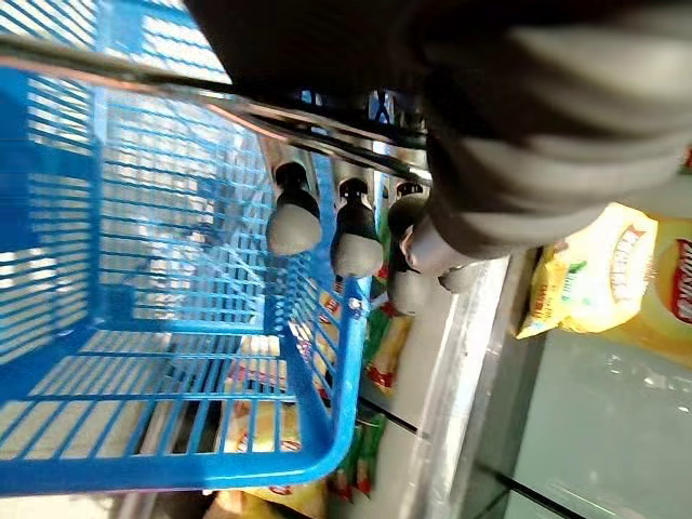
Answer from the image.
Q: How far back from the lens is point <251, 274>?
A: Looks like 15.4 inches.
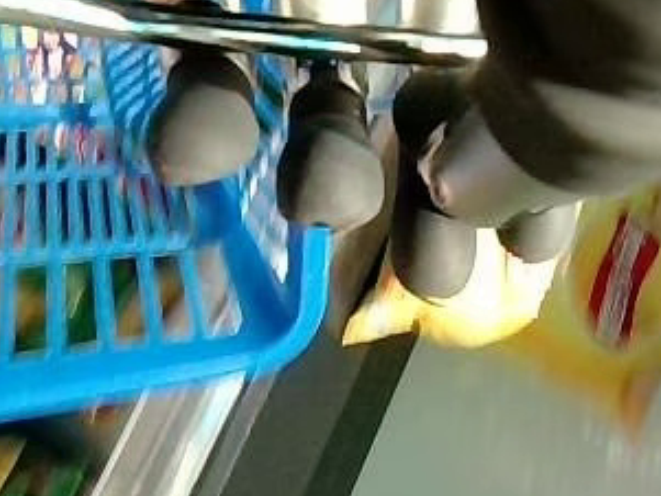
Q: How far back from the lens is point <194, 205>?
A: Looks like 13.4 inches.
